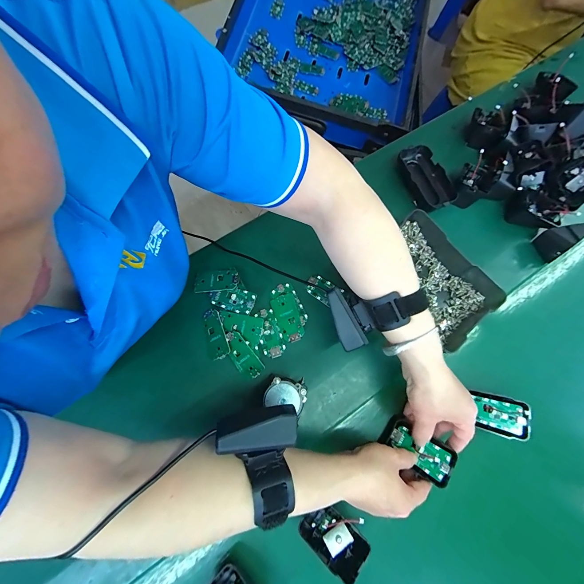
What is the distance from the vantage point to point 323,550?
0.292 m

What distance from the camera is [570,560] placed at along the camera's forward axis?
20.06 inches

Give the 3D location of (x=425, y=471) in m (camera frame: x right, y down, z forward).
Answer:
(0.151, 0.203, 0.309)

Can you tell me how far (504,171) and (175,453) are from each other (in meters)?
0.546

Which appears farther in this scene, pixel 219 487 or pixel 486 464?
pixel 486 464

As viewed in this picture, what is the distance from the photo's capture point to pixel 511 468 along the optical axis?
2.093ft

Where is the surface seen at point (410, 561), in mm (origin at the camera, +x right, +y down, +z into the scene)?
(254, 579, 589)

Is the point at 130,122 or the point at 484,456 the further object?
the point at 484,456

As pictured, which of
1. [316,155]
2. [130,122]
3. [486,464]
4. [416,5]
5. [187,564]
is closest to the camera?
[130,122]

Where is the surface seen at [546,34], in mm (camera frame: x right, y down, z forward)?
(642, -650, 692)

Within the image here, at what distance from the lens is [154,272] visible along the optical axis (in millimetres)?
278

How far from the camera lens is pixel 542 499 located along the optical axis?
585 mm

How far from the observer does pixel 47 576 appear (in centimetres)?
29.1

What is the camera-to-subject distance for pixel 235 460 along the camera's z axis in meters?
0.239

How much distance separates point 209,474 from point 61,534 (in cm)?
9.3

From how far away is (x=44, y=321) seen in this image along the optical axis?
181 millimetres

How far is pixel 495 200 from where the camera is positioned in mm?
434

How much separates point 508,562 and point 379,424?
51.9cm

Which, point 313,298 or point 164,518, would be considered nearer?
point 164,518

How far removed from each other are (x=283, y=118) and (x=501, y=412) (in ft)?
1.321

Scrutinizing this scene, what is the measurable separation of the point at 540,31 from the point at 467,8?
95.4 cm

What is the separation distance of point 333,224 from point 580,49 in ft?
2.423

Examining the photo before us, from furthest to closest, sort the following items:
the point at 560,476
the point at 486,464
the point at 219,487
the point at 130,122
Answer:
the point at 486,464
the point at 560,476
the point at 219,487
the point at 130,122
